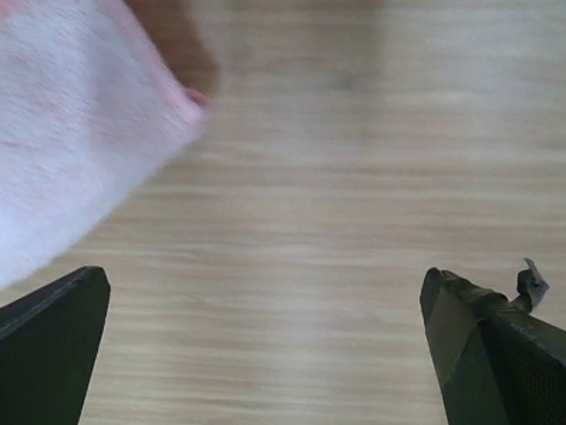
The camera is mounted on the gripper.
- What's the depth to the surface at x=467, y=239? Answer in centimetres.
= 23.0
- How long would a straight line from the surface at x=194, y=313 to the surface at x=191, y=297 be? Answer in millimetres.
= 10
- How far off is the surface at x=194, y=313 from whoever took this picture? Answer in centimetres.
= 26.4
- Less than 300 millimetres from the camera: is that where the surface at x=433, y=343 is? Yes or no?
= yes
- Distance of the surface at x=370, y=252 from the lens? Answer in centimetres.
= 23.7
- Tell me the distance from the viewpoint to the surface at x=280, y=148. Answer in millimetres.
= 212
